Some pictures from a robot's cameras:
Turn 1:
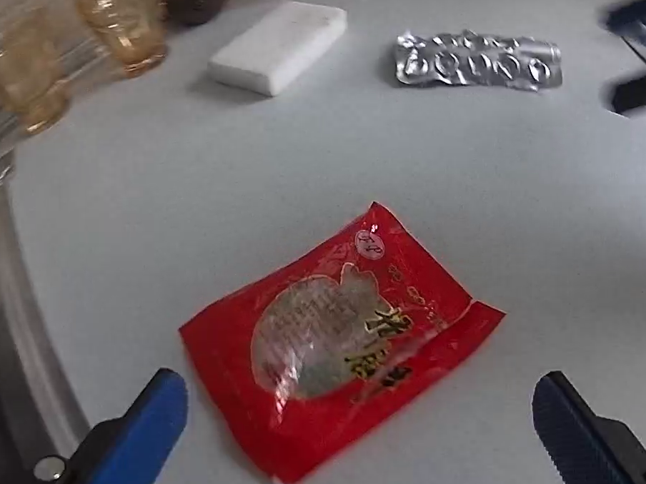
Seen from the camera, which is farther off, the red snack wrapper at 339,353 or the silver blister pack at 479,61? The silver blister pack
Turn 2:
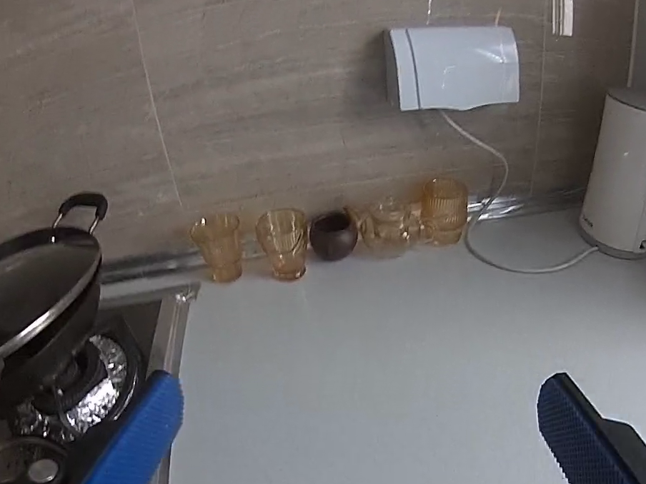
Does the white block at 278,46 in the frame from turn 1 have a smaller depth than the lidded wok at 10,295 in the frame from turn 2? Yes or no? Yes
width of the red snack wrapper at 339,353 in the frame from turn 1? ~12 cm
